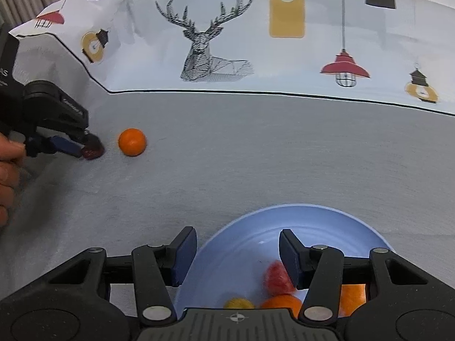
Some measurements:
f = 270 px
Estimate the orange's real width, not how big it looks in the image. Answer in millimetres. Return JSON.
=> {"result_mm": 38}
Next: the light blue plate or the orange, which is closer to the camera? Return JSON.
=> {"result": "light blue plate"}
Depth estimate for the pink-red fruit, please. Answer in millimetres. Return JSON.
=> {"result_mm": 207}
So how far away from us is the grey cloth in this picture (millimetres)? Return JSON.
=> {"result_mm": 331}
